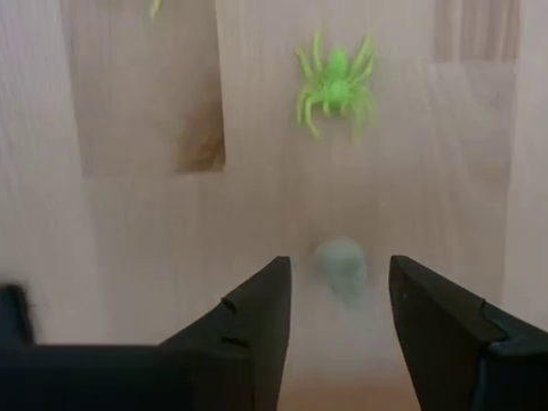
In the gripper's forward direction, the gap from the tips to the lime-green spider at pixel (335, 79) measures 2.9 cm.
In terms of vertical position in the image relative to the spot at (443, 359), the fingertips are further up.
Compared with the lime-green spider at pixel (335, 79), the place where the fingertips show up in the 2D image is lower.
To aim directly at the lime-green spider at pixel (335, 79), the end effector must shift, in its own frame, up.
